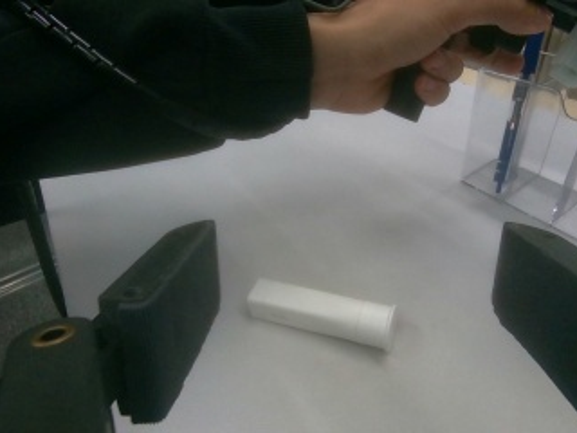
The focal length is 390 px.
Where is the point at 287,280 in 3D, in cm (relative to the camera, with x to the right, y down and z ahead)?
(0.0, 4.5, 27.5)

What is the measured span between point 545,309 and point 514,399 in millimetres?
149

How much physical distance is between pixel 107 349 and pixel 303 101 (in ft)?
0.596

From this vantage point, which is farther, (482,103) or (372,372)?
(482,103)

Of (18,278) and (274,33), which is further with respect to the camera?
(18,278)

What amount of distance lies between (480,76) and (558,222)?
0.122 m

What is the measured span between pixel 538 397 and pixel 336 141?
0.296 meters

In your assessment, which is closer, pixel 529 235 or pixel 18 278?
pixel 529 235

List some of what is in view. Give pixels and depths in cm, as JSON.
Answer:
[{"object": "white cylinder", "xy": [323, 313], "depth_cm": 22.4}]

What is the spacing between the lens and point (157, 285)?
0.229 feet

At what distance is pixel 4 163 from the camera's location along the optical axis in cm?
22.3

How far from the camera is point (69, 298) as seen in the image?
288 mm

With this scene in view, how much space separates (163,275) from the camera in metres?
0.073

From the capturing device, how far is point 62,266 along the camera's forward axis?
12.41 inches

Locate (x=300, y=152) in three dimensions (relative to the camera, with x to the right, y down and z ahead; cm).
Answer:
(1.3, -6.7, 40.8)

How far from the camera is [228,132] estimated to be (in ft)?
0.735

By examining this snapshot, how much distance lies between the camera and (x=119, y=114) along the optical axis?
21.4cm

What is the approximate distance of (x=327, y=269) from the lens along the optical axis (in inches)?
10.95
